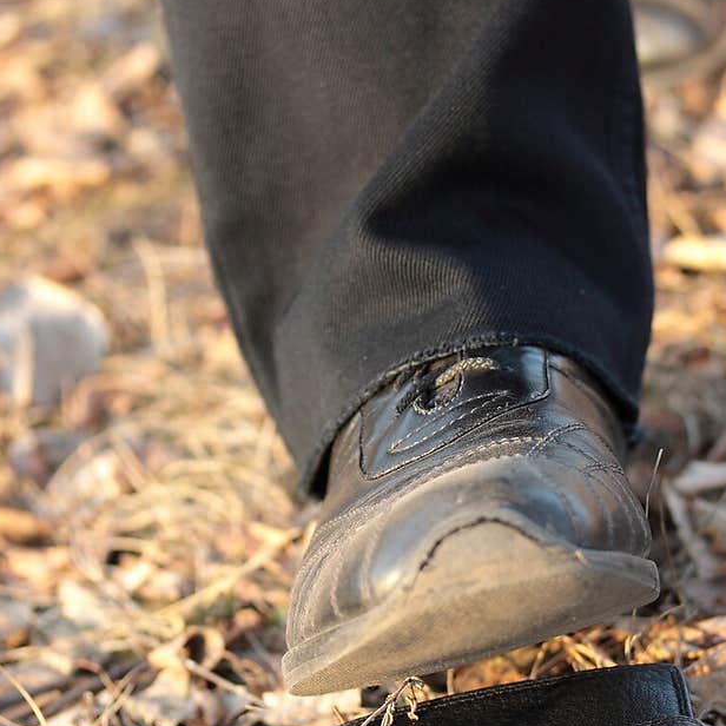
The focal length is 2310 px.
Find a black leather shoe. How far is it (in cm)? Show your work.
Pixel: (468, 523)
Edges: (284, 664), (612, 411)
Span in the image = sqrt((612 - 284)^2 + (664 - 411)^2) = 414 px
Real span: about 11.6 cm
Distance = focal length * real span / span in the image = 2310 * 11.6 / 414 = 64.7 cm
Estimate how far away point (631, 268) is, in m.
0.772
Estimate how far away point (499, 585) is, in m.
0.618
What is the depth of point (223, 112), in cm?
76.3
